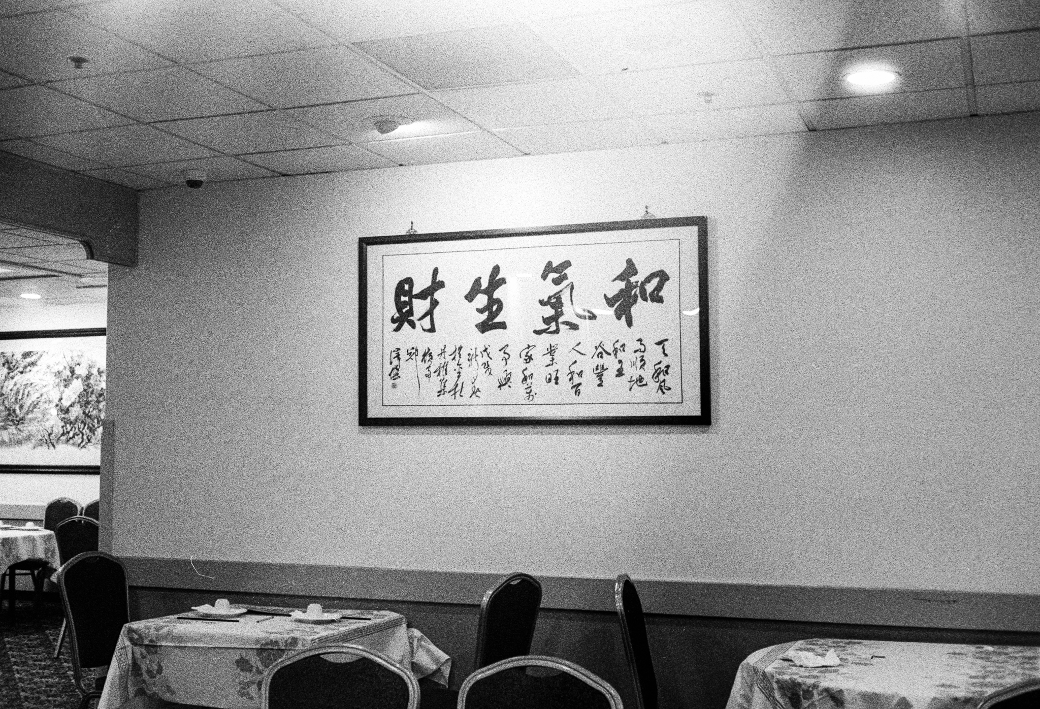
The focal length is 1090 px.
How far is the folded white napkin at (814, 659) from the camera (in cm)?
366.4
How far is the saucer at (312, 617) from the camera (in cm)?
462.1
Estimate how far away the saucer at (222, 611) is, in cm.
475.4
